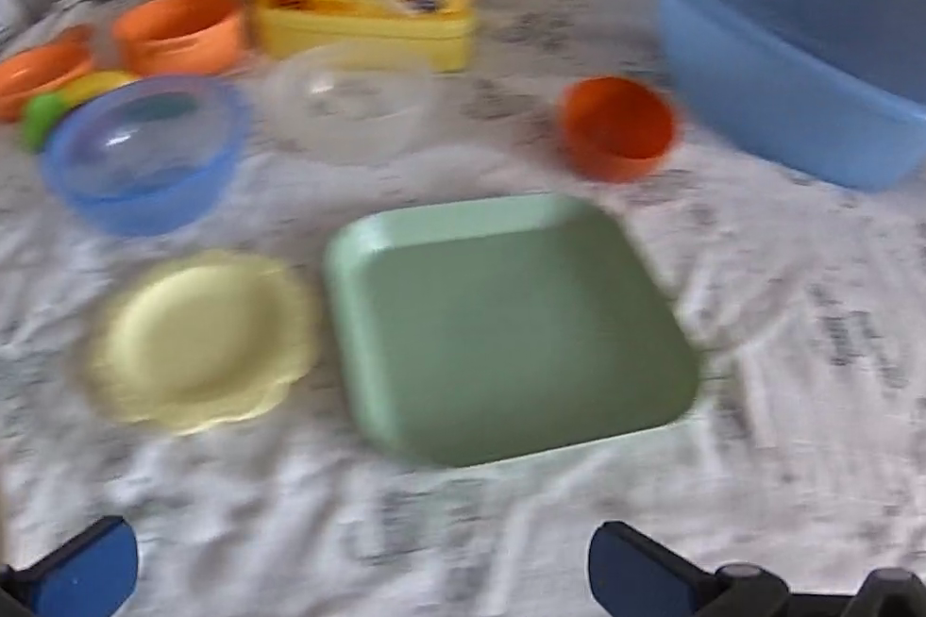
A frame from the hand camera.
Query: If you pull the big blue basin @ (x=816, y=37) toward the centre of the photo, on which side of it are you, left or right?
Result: left
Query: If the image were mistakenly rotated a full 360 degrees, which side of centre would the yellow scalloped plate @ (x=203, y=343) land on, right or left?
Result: left
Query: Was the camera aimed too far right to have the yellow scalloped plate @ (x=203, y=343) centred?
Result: yes
